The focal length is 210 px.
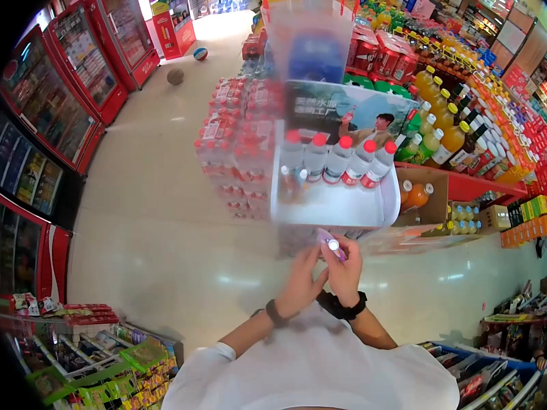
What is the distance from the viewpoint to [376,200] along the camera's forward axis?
25.41 inches

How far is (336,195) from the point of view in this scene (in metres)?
0.67

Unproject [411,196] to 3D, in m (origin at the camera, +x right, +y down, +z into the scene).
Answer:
(0.505, -0.034, 0.651)

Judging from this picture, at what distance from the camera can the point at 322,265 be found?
0.41 metres

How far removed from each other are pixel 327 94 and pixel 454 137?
513 mm

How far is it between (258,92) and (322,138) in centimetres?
57.7

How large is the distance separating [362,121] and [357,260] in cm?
33.0

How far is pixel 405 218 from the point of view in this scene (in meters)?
0.80

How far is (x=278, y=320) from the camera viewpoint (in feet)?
1.30

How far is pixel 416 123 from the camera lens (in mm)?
471

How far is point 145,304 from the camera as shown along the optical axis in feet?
4.71

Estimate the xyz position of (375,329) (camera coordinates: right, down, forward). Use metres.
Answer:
(0.201, 0.257, 0.338)

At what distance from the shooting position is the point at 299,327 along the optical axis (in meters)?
0.40

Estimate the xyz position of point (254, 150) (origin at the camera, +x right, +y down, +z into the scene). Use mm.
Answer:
(-72, -196, 739)

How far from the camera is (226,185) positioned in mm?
1108
